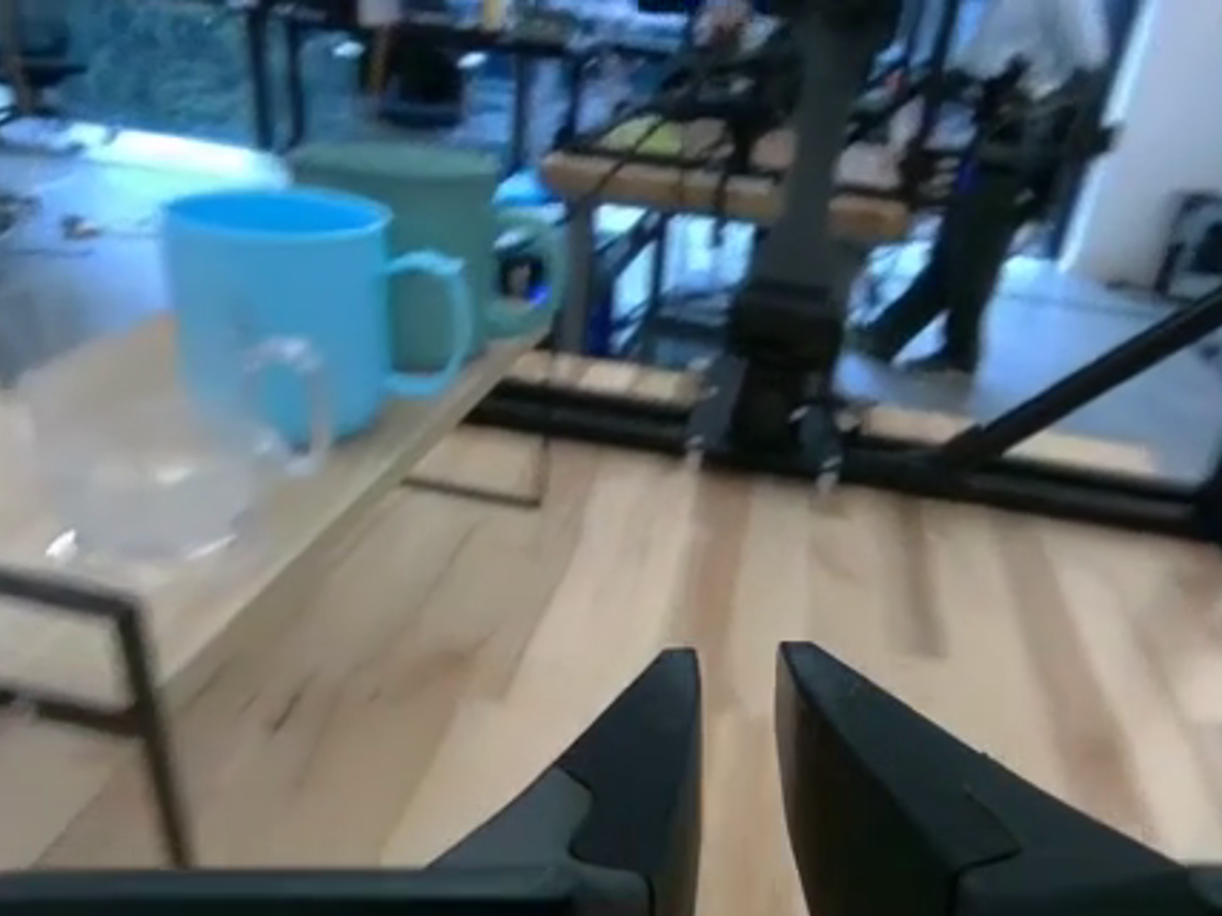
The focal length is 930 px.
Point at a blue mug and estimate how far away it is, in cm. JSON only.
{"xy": [279, 261], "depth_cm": 33.2}
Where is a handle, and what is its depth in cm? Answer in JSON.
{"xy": [430, 261], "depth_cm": 36.7}
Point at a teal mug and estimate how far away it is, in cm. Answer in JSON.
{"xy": [430, 181], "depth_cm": 42.3}
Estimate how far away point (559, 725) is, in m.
0.470
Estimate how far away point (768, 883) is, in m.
0.400
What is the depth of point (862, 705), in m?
0.087
